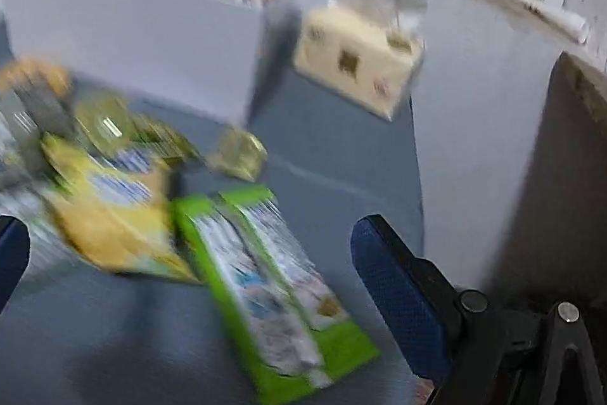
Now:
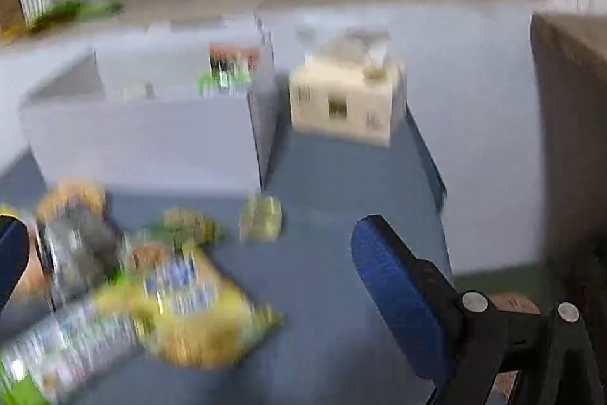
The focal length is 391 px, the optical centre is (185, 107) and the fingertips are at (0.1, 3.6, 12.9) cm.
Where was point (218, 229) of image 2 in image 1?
[189, 149]
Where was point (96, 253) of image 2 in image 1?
[45, 144]
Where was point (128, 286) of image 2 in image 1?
[74, 189]
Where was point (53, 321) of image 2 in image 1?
out of view
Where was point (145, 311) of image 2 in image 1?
[87, 225]
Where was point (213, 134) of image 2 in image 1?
[213, 43]
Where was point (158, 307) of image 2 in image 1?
[105, 226]
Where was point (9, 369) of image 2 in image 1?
out of view
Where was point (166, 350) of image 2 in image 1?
[102, 268]
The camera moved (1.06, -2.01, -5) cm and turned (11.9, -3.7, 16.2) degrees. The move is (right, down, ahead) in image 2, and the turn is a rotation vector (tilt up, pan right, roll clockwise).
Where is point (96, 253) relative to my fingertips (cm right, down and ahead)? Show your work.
In image 1: (45, 144)
Lens distortion: small
With the camera's turn undone = (45, 144) rotated by (-11.9, 3.7, -16.2) degrees = (94, 262)
Disparity in y = 262 - 253 = 9 px, too small to triangulate
Depth by eye ≈ 30.7 cm
Right of the camera ≈ -7.5 cm
Down from the camera ≈ 12.2 cm
From the fingertips = (right, down, depth) - fingertips = (-7.5, 12.2, 30.7) - (0.1, 3.6, 12.9) = (-7.6, 8.6, 17.8) cm
Between the fingers? no
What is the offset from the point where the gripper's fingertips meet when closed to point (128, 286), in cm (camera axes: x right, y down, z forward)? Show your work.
In image 1: (74, 189)
Lens distortion: too large to triangulate
Depth by eye ≈ 28.1 cm
Right of the camera ≈ -4.4 cm
Down from the camera ≈ 14.0 cm
From the fingertips = (right, down, depth) - fingertips = (-4.4, 14.0, 28.1) - (0.1, 3.6, 12.9) = (-4.5, 10.4, 15.2) cm
Between the fingers? no
